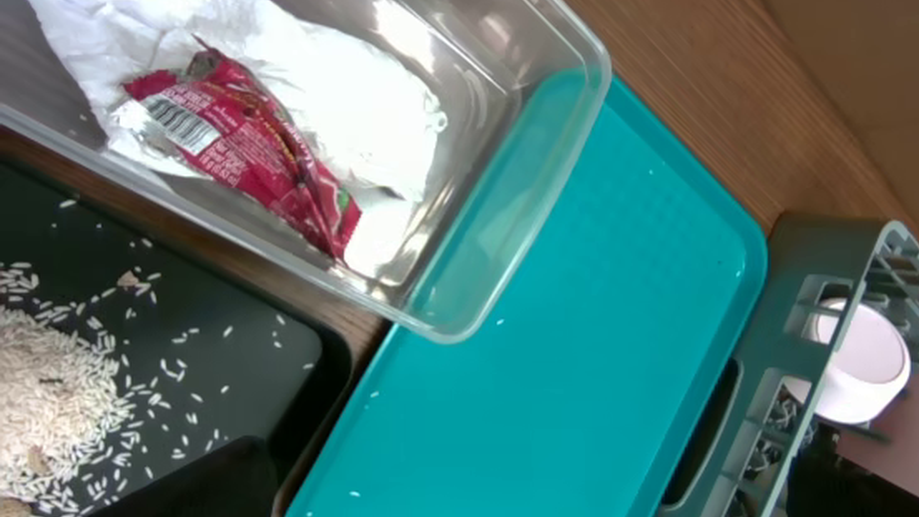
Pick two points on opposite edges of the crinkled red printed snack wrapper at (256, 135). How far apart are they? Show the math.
Actual span ≈ 4.9 cm
Endpoints: (225, 185), (277, 102)
Span in the image = √((277 - 225)² + (185 - 102)²) = 98 px
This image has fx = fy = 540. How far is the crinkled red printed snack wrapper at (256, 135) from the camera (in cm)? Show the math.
Distance from the camera = focal length · actual span / span in the image = 540 · 4.9 / 98 = 27.0 cm
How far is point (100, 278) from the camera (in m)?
0.28
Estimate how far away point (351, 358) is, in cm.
34.2
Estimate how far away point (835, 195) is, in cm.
59.8
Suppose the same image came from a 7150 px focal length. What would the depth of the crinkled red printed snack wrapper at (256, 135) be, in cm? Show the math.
Distance from the camera = focal length · actual span / span in the image = 7150 · 4.9 / 98 = 357.5 cm
